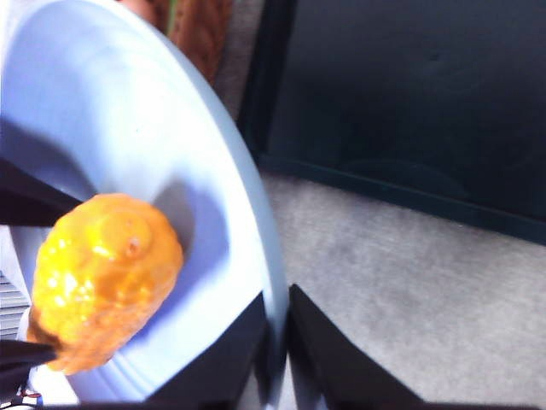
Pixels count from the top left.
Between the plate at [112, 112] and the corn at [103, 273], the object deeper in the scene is the plate.
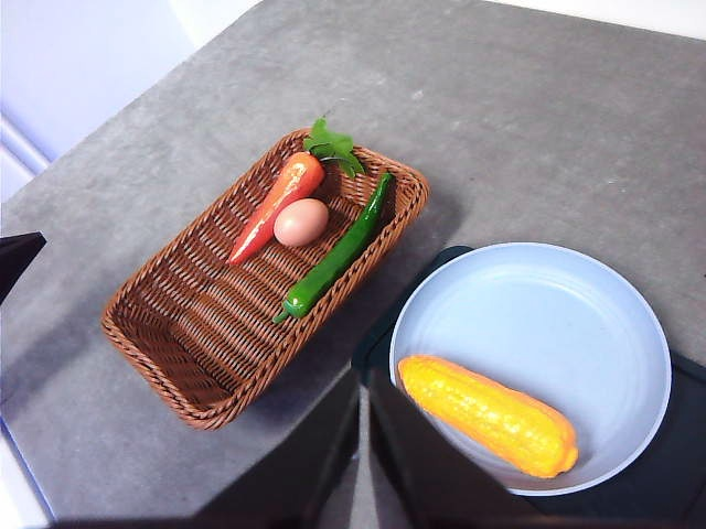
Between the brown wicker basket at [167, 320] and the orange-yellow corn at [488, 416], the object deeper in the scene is the brown wicker basket.
